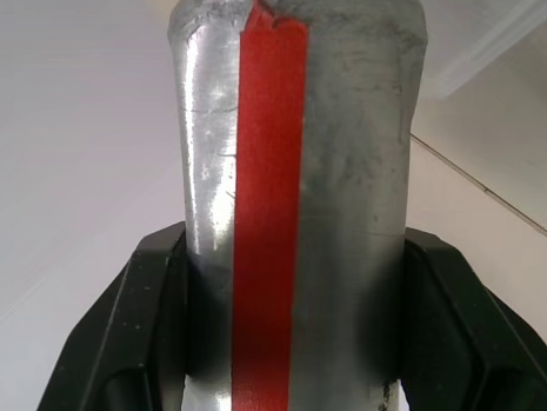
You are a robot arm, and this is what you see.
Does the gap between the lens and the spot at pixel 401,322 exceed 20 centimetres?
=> no
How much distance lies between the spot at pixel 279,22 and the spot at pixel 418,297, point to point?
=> 4.8 centimetres
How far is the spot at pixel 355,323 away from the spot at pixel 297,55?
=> 4.3 centimetres
